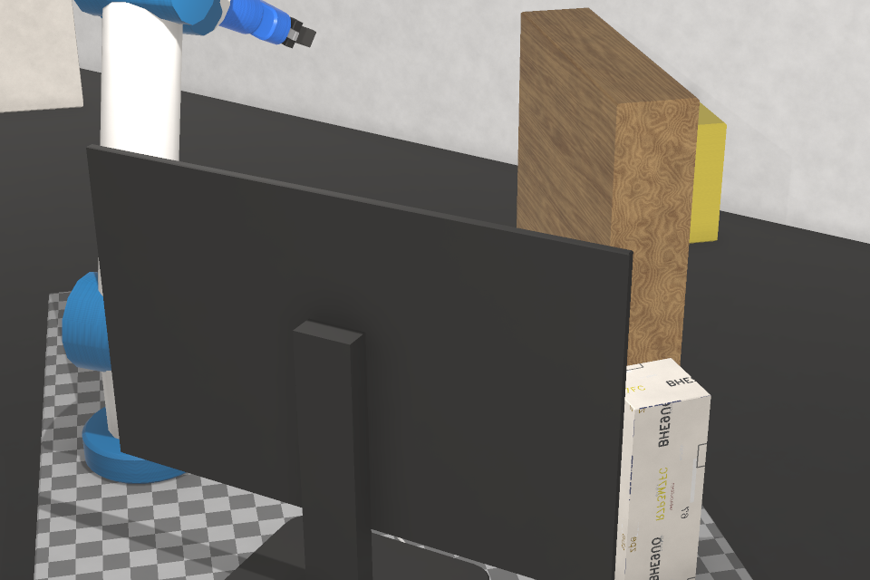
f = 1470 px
Give me the depth of the box seen at 661,473.
A. 4.3 ft B. 14.4 ft C. 7.8 ft D. 2.3 ft
A. 4.3 ft

How far back is pixel 190,83 relative to pixel 865,378, as seen by the camera?
A. 2.3 ft B. 1.4 ft C. 5.7 ft D. 3.6 ft
C. 5.7 ft

Is it pixel 322,267 or pixel 126,112 that's farther from the camera?
A. pixel 322,267 B. pixel 126,112
B. pixel 126,112

Estimate the distance from the camera to pixel 289,517.
A. 18.0 ft B. 4.8 ft C. 2.5 ft D. 9.3 ft
B. 4.8 ft

Depth comparison between pixel 306,373 and pixel 612,241: which is farther?
A. pixel 306,373 B. pixel 612,241
B. pixel 612,241

Could you work out the distance between pixel 612,241 and the box seen at 661,473?
A. 1.2 ft B. 5.2 ft C. 0.5 ft D. 2.4 ft
B. 5.2 ft

